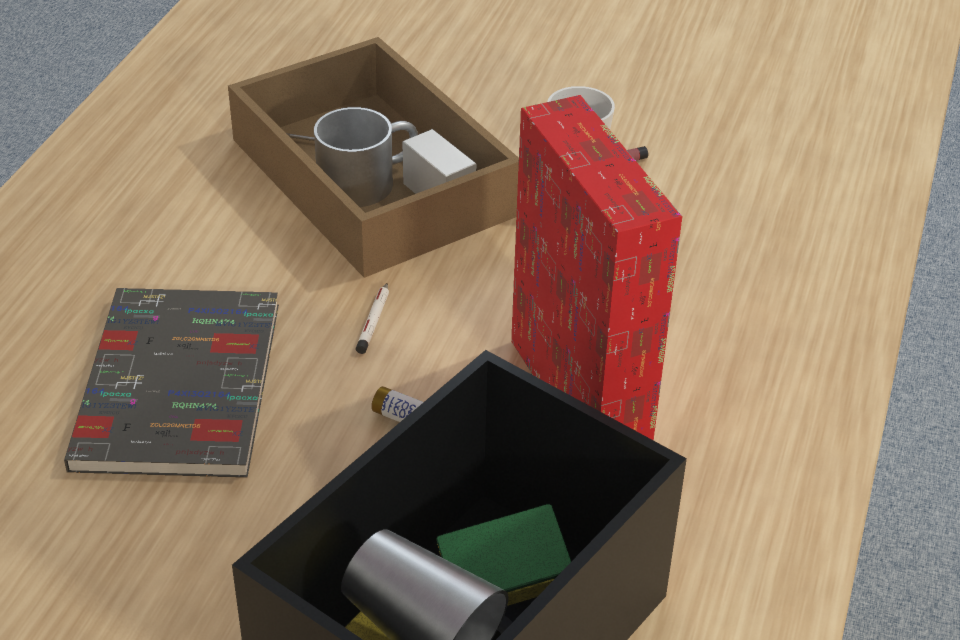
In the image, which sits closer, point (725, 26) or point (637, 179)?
point (637, 179)

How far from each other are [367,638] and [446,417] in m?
0.192

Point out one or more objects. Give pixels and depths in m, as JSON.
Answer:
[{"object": "battery", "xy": [393, 404], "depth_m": 1.481}, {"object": "cup", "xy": [420, 593], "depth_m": 1.144}]

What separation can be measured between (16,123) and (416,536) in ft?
6.897

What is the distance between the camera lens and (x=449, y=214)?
5.498 ft

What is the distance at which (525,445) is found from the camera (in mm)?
1342

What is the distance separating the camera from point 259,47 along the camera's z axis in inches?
78.59

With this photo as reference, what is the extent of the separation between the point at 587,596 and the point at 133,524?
0.443 meters

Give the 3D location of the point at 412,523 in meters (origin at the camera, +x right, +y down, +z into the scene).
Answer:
(-0.057, 0.172, 1.330)

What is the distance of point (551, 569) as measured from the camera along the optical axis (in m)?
1.219

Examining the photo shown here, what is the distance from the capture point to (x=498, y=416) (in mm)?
1345

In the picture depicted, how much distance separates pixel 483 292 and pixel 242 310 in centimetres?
25.0

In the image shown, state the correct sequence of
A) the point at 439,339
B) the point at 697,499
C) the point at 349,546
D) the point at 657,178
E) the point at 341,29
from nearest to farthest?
1. the point at 349,546
2. the point at 697,499
3. the point at 439,339
4. the point at 657,178
5. the point at 341,29

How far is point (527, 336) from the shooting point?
60.39 inches

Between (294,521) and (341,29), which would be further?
(341,29)

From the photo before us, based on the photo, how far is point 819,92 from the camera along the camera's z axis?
6.367 ft

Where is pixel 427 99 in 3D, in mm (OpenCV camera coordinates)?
(-60, -253, 1806)

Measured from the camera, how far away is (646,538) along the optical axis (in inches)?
48.66
